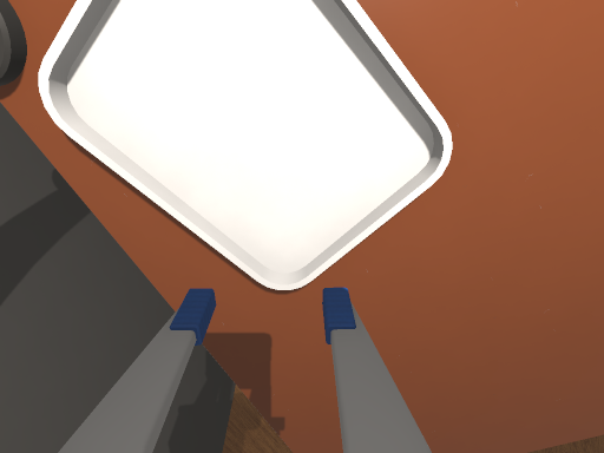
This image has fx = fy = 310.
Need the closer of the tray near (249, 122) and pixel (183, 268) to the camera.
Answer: tray near (249, 122)
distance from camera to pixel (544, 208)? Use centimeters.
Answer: 34
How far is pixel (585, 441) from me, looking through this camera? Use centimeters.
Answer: 164
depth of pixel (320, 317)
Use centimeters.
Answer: 41
